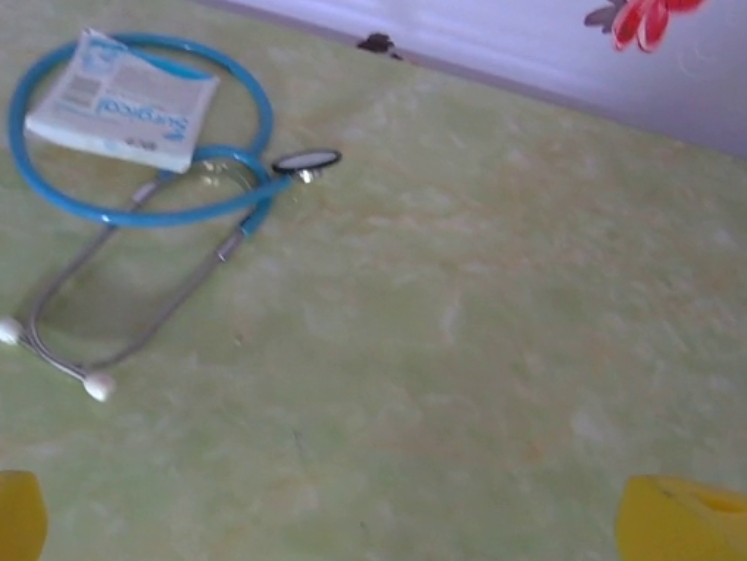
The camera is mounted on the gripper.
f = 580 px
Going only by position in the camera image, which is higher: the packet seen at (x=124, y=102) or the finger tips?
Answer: the packet seen at (x=124, y=102)
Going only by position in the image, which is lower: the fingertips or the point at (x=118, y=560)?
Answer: the point at (x=118, y=560)
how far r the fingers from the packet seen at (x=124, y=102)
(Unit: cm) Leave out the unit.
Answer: 33.5
